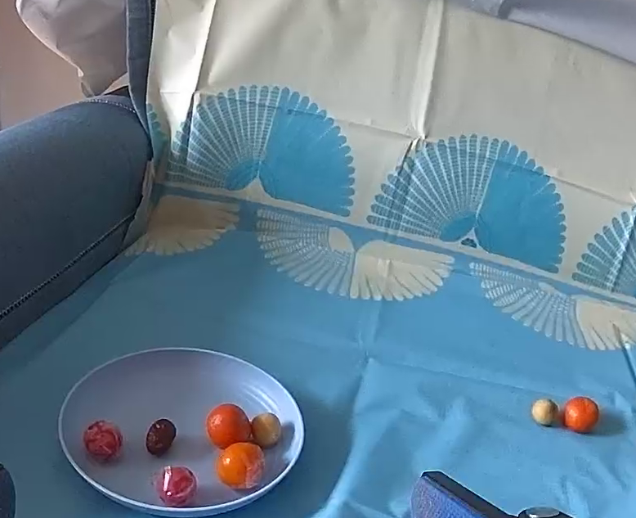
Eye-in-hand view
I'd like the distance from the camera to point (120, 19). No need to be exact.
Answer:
Around 836 mm.
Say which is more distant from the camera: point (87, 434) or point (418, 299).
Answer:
Point (418, 299) is the farther one.
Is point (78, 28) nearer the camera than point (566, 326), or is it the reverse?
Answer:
The nearer one is point (566, 326).
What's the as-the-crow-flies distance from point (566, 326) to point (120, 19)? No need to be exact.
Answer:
I get 750 mm.
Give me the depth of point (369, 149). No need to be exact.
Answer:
805 mm or so.
